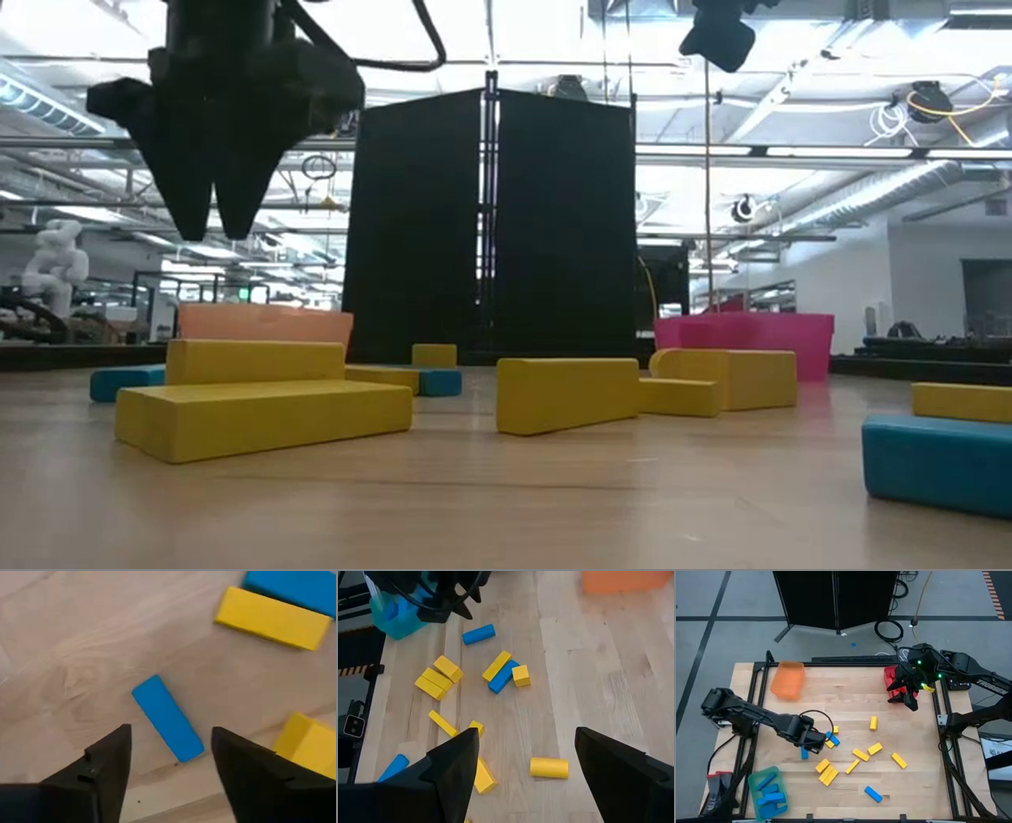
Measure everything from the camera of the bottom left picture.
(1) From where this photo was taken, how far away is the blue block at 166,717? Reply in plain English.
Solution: I'd estimate 0.182m.
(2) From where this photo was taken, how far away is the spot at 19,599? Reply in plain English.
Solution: I'd estimate 0.172m.
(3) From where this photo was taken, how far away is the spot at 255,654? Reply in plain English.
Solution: I'd estimate 0.183m.
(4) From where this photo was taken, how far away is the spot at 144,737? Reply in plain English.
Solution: I'd estimate 0.202m.
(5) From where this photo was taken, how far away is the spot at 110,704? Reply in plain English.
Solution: I'd estimate 0.194m.
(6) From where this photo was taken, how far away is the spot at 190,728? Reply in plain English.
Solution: I'd estimate 0.186m.
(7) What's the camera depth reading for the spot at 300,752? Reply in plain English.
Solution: 0.176m from the camera.
